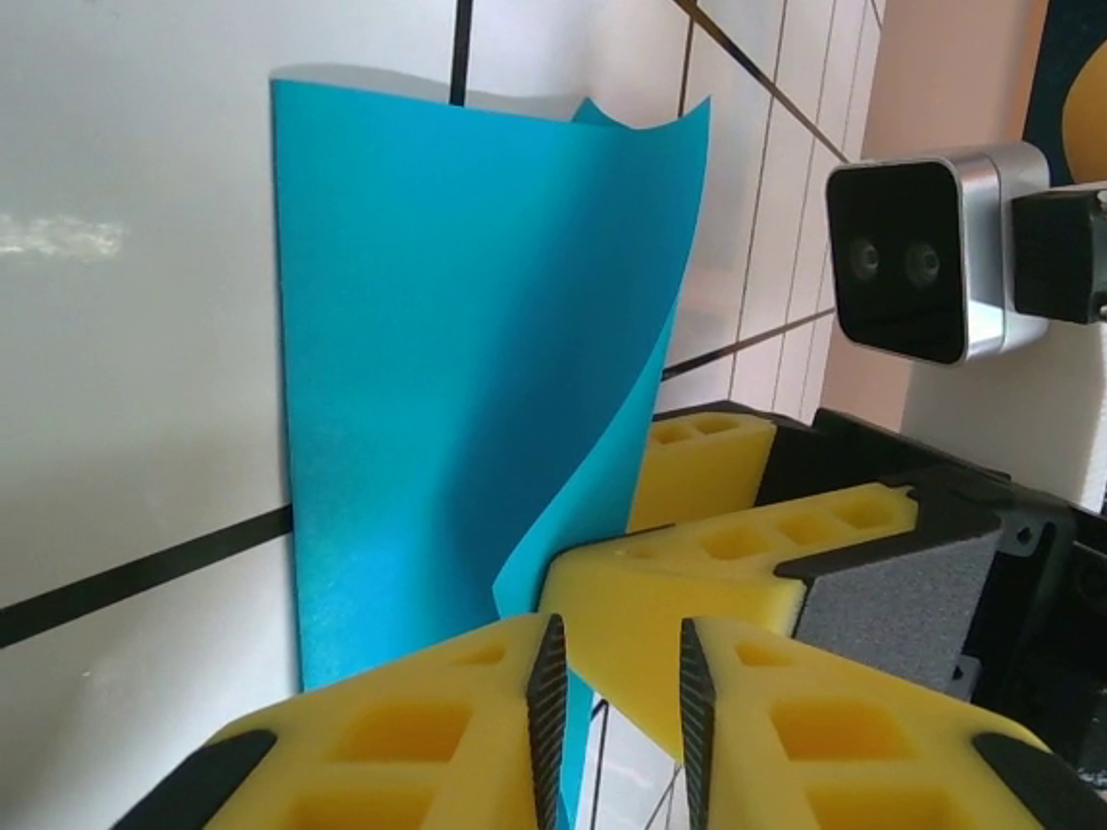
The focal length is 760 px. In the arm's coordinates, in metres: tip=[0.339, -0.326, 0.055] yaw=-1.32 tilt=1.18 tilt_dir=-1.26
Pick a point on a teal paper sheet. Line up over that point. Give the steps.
Teal paper sheet: pixel (482, 262)
Going straight down, the gripper lands at: (353, 566)
Gap right in the picture ~ 0.034 m
Gap up in the picture ~ 0.036 m
Picture right, in the arm's axes = (cos(yaw), sin(yaw)) = (cos(-1.32), sin(-1.32)) = (0.248, -0.969)
Picture up, in the arm's axes = (-sin(yaw), cos(yaw)) = (0.969, 0.248)
Move = gap right * picture right + gap up * picture up = 0.034 * (0.248, -0.969) + 0.036 * (0.969, 0.248) = (0.043, -0.024) m
New position = tip + move = (0.339, -0.326) + (0.043, -0.024) = (0.382, -0.350) m
Distance to move = sqrt(0.043**2 + (-0.024)**2) = 0.049 m
Lined up before the move (within 0.02 m)? 0.049 >= 0.02, so no
